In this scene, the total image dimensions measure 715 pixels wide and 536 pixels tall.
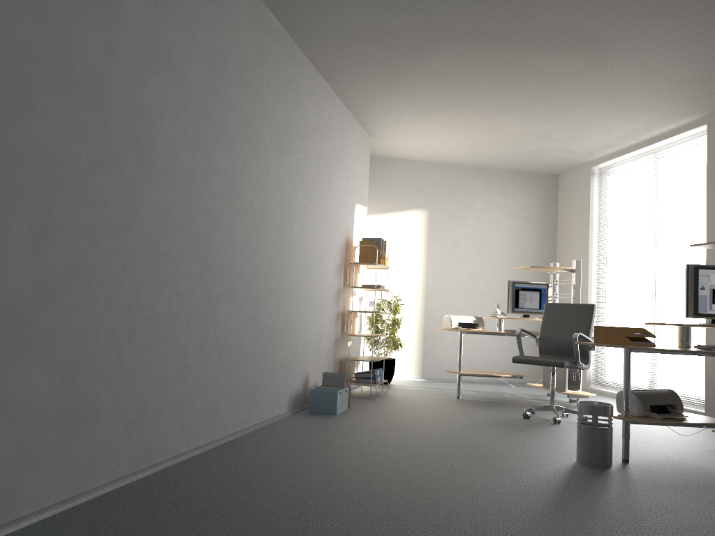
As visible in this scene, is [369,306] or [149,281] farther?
[369,306]

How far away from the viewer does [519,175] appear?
8.83 m

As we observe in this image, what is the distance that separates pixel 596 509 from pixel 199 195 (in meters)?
2.62

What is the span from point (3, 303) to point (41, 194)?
17.5 inches

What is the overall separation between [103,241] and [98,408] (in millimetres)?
739

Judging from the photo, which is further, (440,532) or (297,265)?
(297,265)

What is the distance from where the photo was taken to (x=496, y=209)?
872 cm

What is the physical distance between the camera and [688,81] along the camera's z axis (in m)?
5.35

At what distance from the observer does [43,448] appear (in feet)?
7.95

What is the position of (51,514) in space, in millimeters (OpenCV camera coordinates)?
(-1203, 970, 2434)

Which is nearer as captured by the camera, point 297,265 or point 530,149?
point 297,265

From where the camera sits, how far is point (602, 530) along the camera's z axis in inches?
102

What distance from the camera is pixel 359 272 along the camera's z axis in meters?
6.91

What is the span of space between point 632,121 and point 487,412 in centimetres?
339

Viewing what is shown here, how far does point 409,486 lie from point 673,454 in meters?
2.19

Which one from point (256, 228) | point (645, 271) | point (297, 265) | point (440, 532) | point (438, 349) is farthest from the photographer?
point (438, 349)

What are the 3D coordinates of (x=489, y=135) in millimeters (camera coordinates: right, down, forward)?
(1532, -1540, 7207)

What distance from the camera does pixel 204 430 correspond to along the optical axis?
12.1ft

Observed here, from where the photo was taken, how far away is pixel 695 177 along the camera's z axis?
659cm

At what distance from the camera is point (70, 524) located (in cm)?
235

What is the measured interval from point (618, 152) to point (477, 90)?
2.78 meters

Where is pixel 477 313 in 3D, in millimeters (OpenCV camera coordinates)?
(1666, 623, 8567)

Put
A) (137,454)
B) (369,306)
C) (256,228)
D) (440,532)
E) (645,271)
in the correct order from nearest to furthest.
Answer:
(440,532) < (137,454) < (256,228) < (369,306) < (645,271)
